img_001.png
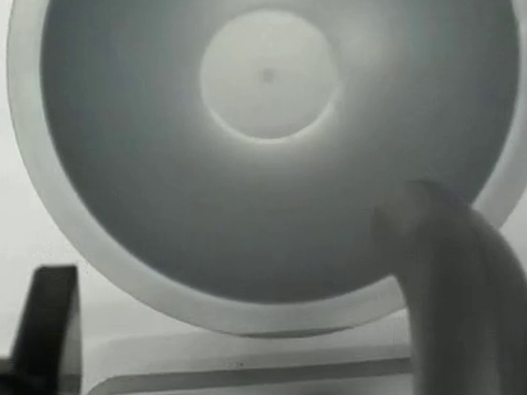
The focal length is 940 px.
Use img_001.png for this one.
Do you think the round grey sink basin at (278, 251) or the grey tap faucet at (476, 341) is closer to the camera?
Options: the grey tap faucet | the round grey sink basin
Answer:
the grey tap faucet
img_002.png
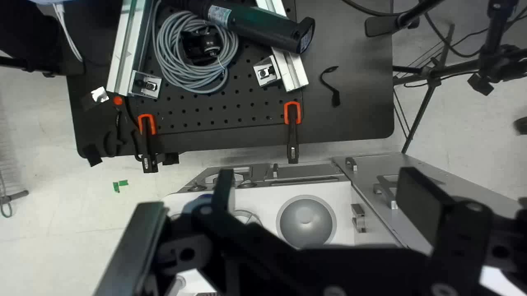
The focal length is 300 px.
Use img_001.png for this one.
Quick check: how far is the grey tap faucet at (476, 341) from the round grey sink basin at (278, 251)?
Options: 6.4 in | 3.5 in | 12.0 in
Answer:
6.4 in
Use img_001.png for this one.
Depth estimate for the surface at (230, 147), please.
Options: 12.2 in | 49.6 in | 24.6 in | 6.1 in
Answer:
12.2 in
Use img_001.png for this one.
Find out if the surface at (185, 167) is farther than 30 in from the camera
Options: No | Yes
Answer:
No
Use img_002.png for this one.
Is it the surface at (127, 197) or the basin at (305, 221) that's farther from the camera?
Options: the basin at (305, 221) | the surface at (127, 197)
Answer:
the surface at (127, 197)
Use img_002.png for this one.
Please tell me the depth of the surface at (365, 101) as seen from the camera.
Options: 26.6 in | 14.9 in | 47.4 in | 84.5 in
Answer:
26.6 in
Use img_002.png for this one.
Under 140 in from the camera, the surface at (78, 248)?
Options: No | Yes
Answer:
Yes
